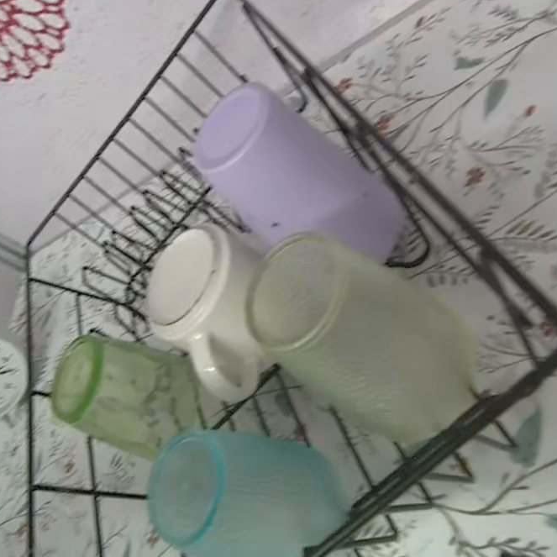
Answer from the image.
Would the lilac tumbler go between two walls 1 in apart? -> no
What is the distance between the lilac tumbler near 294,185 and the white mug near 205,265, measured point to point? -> roughly 3.2 in
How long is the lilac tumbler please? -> roughly 5.6 in
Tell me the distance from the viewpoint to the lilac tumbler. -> roughly 12.9 in
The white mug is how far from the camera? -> roughly 14.6 in
